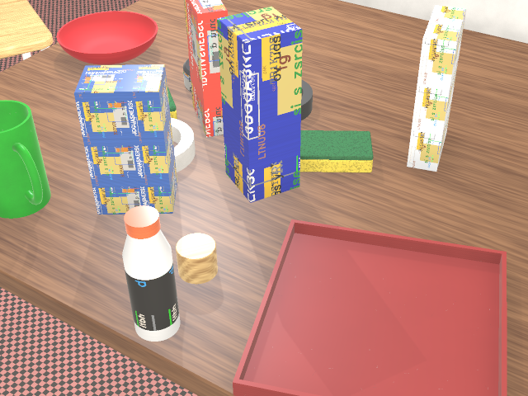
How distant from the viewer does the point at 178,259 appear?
0.748 metres

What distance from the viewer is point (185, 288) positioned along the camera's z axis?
75.2 cm

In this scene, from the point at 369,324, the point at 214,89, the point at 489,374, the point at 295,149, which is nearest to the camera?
the point at 489,374

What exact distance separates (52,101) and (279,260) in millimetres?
488

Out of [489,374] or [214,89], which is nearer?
[489,374]

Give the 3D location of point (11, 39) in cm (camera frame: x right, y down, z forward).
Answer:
(-71.8, -45.1, 208.7)

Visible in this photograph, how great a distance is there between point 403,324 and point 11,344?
1.336 metres

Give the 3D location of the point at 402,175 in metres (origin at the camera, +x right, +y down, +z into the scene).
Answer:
(0.170, -0.028, 0.903)

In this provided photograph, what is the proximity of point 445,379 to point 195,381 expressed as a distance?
225 millimetres

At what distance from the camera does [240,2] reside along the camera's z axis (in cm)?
133.5

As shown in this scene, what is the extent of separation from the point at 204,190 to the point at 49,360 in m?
1.041

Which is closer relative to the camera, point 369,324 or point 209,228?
point 369,324

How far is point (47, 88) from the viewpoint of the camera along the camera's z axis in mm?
1091

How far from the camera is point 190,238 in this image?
0.762 m

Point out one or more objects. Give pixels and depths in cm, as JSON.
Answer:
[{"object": "box", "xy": [205, 62], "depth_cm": 91.2}, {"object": "sponge", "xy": [336, 151], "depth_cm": 90.2}]

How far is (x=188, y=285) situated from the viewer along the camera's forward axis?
2.481ft

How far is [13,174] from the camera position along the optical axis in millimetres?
814

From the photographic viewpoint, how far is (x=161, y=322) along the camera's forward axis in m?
0.683
